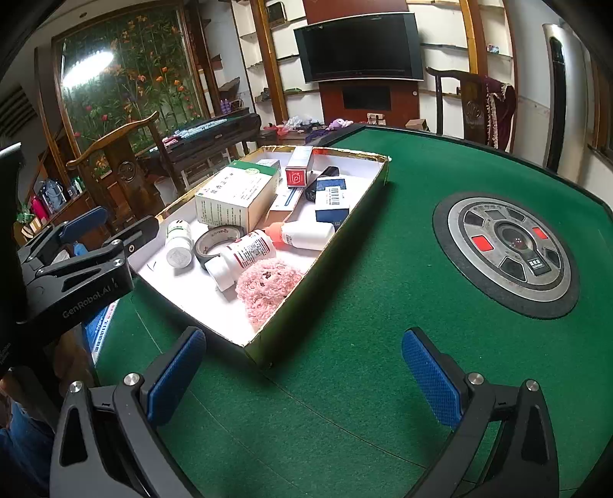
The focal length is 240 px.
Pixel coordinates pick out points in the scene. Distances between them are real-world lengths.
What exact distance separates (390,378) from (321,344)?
2.20 inches

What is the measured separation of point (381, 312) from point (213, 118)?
3375 millimetres

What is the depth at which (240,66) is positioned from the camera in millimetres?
2359

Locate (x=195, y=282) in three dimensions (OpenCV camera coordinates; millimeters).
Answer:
(-111, 23, 225)

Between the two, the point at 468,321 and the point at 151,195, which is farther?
the point at 151,195

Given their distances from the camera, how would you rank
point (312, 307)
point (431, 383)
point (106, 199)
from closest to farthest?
point (431, 383) → point (312, 307) → point (106, 199)

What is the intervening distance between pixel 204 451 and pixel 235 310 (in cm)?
12.1

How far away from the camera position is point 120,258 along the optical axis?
108mm

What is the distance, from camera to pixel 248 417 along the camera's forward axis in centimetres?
12.8

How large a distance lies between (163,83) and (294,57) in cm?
166.3

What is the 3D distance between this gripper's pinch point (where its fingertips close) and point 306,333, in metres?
0.05

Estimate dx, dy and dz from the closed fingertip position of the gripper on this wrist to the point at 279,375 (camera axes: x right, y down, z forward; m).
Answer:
(-0.018, 0.043, 0.020)

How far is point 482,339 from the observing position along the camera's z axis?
0.14 m

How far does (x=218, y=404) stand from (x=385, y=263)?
0.605 feet

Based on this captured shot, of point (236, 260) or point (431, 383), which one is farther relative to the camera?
point (236, 260)

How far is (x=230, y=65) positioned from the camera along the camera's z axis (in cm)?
242.9

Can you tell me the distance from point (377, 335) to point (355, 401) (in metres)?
0.05

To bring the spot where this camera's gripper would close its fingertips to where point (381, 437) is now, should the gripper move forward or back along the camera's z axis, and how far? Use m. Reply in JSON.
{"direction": "back", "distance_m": 0.023}

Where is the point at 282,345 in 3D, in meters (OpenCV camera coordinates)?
(-0.015, 0.063, 0.167)

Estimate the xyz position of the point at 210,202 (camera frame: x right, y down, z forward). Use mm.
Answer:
(-103, -65, 244)

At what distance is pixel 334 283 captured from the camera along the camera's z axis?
20.5cm

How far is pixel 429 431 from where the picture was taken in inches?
3.98

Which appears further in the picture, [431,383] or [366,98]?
[366,98]

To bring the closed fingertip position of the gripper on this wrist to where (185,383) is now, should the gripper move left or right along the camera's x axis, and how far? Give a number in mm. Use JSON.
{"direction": "left", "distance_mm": 50}

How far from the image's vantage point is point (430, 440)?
9.6cm

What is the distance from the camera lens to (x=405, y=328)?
161 mm

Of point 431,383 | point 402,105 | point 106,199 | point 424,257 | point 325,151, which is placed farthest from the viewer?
point 402,105
